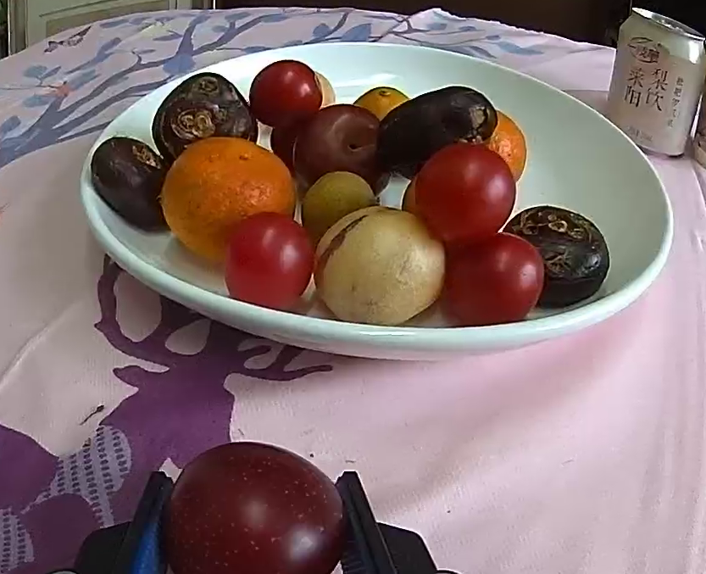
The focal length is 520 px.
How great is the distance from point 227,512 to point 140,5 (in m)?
1.27

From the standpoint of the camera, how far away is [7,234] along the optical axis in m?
0.22

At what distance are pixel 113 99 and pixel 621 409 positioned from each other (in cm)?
36.7

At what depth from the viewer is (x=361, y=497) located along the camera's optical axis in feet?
0.34

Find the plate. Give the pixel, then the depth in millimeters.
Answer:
(625, 175), 221 millimeters

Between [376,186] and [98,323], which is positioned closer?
[98,323]

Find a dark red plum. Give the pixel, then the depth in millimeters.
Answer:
[254, 532], 88 millimeters

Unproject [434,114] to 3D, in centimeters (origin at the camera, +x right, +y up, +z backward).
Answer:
(2.9, 5.9, -17.2)

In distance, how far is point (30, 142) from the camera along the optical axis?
0.984ft

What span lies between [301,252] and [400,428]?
0.194 feet

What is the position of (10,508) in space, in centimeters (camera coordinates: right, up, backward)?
(-10.0, -6.4, -12.0)

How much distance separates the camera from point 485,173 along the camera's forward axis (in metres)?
0.14

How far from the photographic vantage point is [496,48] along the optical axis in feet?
1.40

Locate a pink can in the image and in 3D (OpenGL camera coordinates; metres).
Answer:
(656, 80), at (0.199, 0.136, -0.276)

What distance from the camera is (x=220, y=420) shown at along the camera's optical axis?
14.7 centimetres

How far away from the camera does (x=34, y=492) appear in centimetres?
12.4

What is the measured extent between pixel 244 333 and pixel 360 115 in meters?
0.10

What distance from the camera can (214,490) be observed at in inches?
3.65

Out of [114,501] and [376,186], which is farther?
[376,186]

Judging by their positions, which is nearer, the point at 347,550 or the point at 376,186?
the point at 347,550
